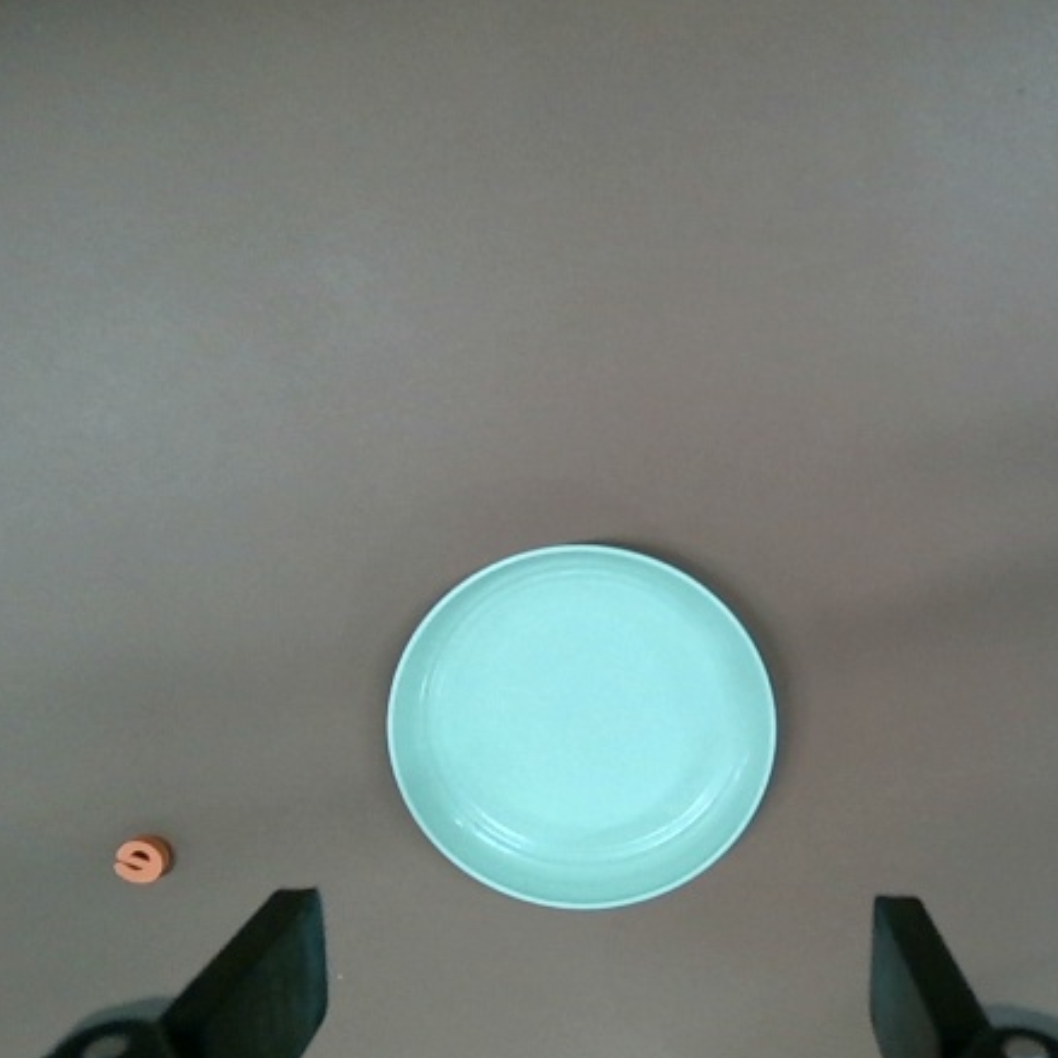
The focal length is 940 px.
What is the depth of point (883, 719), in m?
0.503
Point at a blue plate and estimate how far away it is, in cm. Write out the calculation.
Position in the image: (584, 704)
Edges: (389, 726), (774, 726)
Apparent size = 774 - 389 = 385 px
Real size ≈ 19.8 cm
Depth = focal length × real size / apparent size = 940 × 19.8 / 385 = 48.3 cm
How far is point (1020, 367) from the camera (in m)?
0.462
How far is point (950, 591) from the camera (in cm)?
48.8
